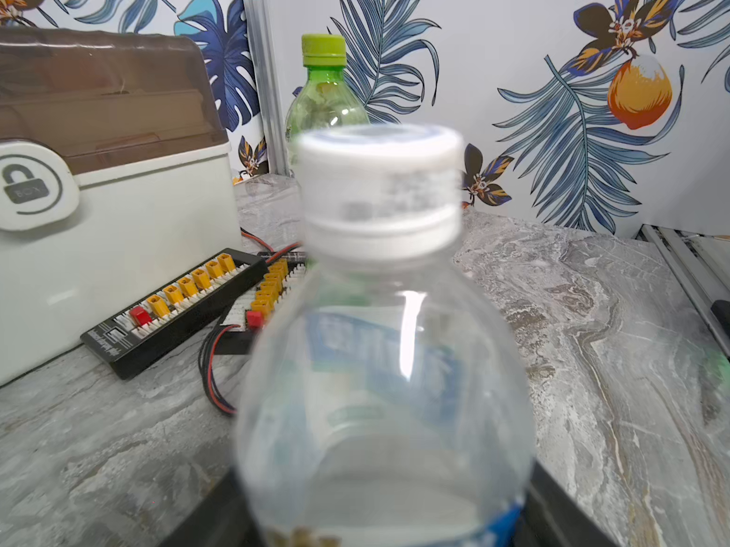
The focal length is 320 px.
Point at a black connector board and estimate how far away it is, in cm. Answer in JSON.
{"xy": [127, 348], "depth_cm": 23.9}
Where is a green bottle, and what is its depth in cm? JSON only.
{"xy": [327, 106], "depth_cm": 22.0}
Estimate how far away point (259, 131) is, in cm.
71.2
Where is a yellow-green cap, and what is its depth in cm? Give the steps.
Location: (321, 45)
Edges: (302, 50), (345, 50)
Size in pixels = 345 - 302 = 43 px
Real size ≈ 2.9 cm
Depth = focal length · real size / size in pixels = 320 · 2.9 / 43 = 21.6 cm
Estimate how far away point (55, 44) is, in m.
0.21
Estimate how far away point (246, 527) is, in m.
0.07
